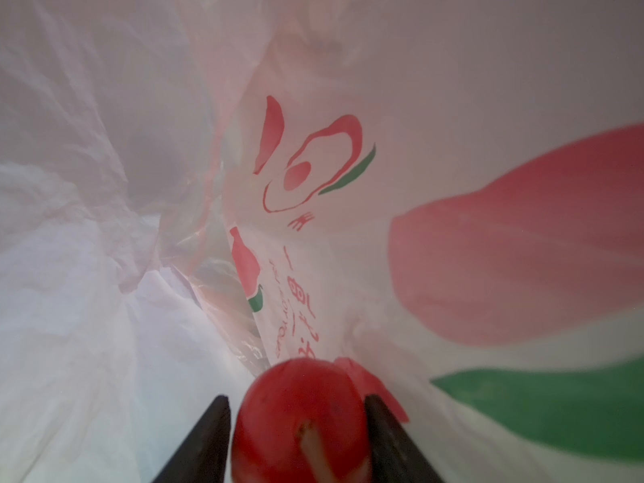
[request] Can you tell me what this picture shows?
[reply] A close view of a thin white bag printed with red and green designs, with a round, shiny red object between two dark gripper fingers at the bottom.
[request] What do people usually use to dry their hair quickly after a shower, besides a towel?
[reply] A hair dryer
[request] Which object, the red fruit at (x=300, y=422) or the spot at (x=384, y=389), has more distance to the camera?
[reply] It would be the spot at (x=384, y=389).
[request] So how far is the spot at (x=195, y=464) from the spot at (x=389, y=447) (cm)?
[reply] I get 5 cm.
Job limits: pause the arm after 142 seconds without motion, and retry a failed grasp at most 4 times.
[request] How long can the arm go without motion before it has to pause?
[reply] 142 seconds
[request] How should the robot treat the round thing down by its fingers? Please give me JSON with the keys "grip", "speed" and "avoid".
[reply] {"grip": "gentle but secure", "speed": "slow", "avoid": "squeezing hard or dropping it"}
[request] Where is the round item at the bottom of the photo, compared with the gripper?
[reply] The round red item is between the two dark gripper fingers.
